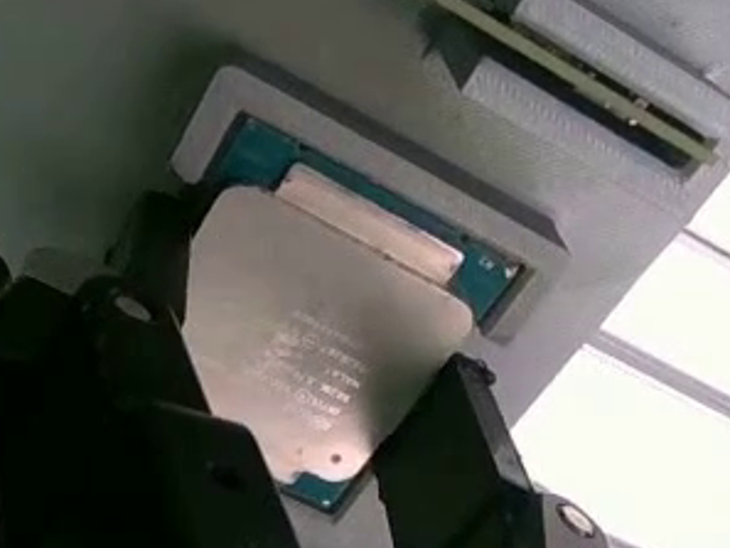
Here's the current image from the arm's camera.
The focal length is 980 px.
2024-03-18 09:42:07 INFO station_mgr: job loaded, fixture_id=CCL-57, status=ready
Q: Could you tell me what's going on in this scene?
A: Two black gripper jaws are around a processor that sits at a raised grey frame, either being put in or taken out. Another thin board stands in a grey slot at the upper right, and a bright white area shows at the right edge.
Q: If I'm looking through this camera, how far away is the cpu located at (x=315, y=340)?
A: 0.143 m
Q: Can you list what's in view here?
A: There is a computer processor, a black gripper, a grey holder with a raised frame, and a thin board standing in a slot.
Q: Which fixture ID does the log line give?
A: The log line gives the fixture ID as CCL-57.
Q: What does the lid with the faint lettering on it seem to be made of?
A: Bare, silvery metal
